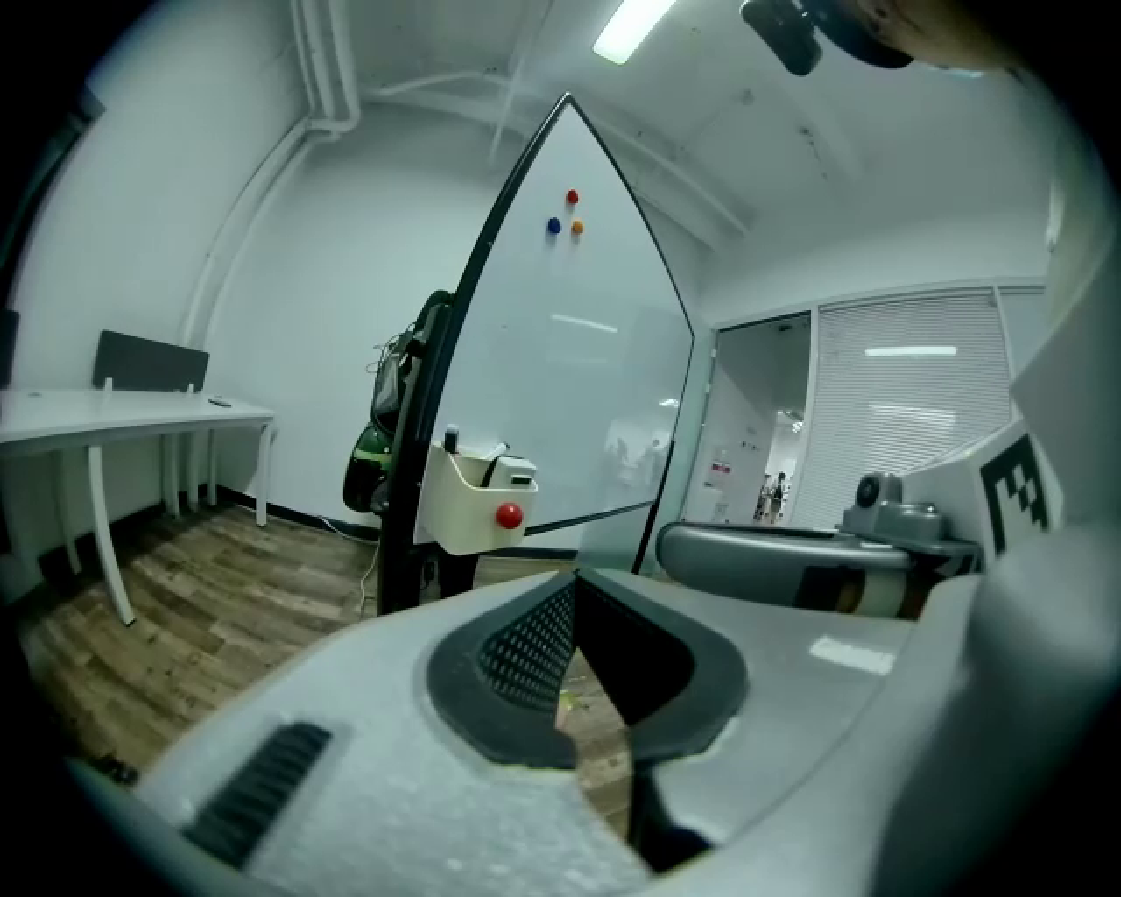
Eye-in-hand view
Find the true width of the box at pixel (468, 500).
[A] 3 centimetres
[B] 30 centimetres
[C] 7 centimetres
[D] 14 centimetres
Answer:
[D]
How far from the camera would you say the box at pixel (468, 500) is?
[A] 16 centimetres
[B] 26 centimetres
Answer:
[B]
